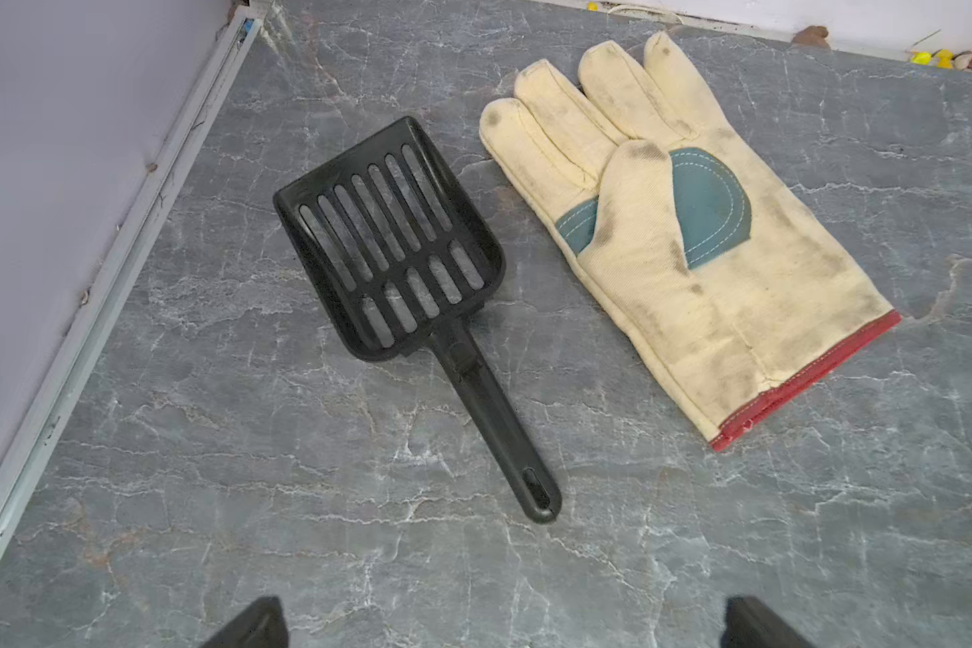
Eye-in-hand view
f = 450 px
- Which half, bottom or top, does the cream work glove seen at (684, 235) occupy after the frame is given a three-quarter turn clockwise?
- Top.
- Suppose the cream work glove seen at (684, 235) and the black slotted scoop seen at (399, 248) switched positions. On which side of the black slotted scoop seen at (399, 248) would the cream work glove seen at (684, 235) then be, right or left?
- Left.
